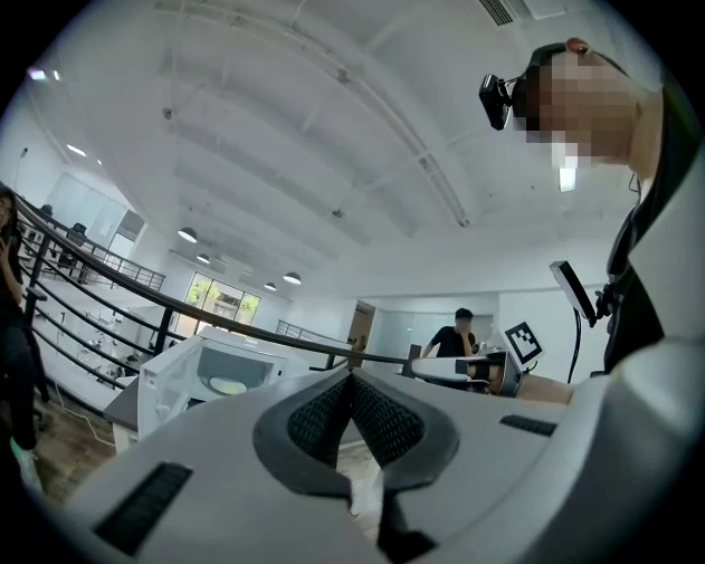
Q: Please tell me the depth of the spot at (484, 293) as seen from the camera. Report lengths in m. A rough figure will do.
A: 2.4 m.
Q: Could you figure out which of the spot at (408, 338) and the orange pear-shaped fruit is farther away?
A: Not visible.
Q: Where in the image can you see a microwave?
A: (212, 378)
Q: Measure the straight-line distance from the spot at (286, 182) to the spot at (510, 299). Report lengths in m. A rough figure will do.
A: 4.9 m.
